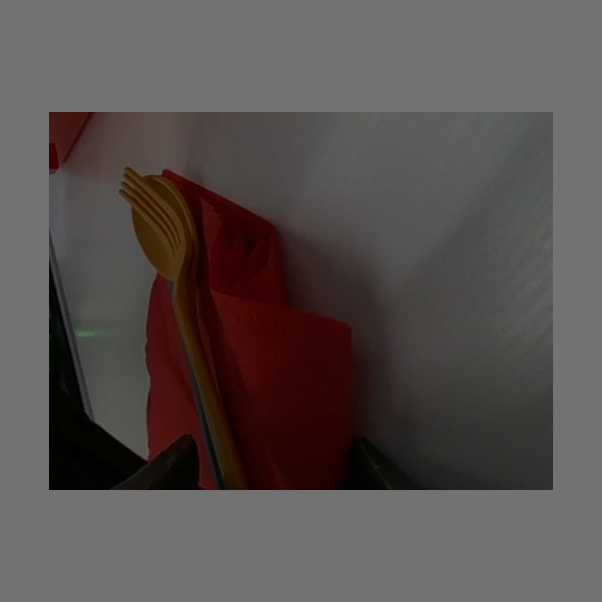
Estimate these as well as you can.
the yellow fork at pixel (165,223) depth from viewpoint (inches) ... 9.5
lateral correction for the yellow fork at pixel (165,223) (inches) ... left 1.9
